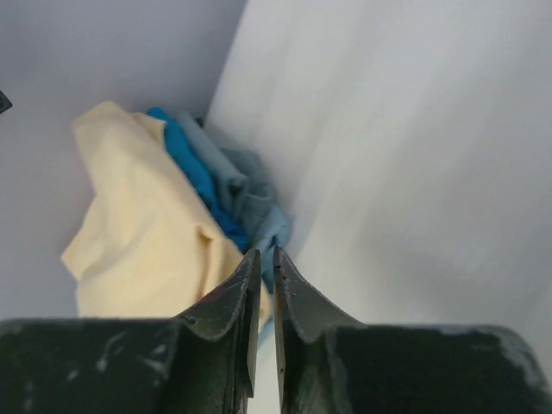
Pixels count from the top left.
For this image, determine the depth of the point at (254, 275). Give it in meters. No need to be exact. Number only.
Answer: 0.11
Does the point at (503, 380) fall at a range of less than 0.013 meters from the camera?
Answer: nope
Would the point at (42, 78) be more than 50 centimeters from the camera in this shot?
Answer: nope
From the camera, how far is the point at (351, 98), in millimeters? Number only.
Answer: 198
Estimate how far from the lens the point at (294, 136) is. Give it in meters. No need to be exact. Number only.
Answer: 0.24
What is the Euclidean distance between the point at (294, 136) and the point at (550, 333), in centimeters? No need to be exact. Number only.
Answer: 17
